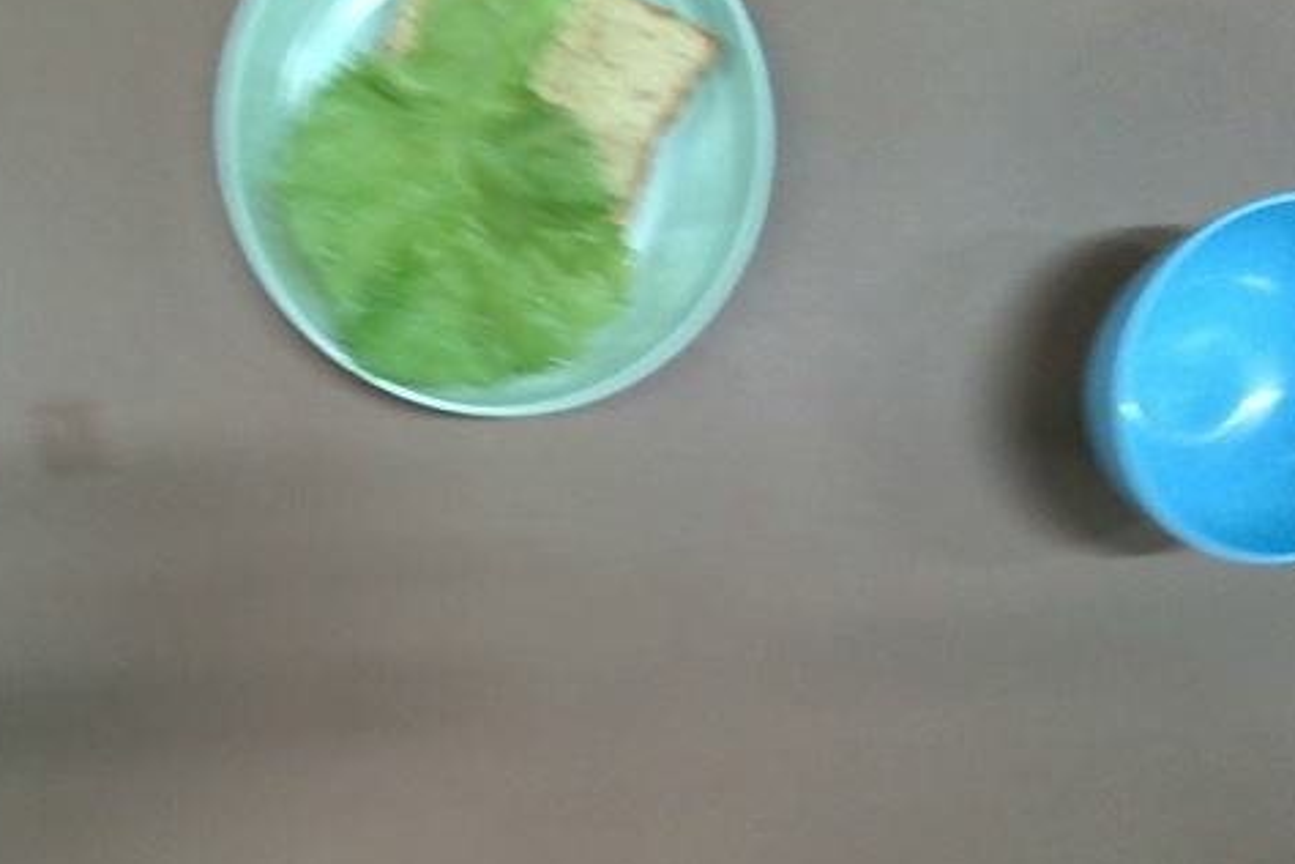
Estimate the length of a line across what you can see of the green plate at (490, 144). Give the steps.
Physical span: about 20.4 cm
Opposite edges: (217, 144), (774, 144)
Span in the image = 774 - 217 = 557 px
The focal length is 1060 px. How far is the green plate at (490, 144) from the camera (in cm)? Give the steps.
Depth = focal length * physical span / span in the image = 1060 * 20.4 / 557 = 38.8 cm
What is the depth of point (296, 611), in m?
0.429
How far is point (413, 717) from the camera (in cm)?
43.9
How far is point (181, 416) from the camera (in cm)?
41.3
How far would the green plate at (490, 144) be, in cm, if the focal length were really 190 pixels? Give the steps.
Depth = focal length * physical span / span in the image = 190 * 20.4 / 557 = 7.0 cm
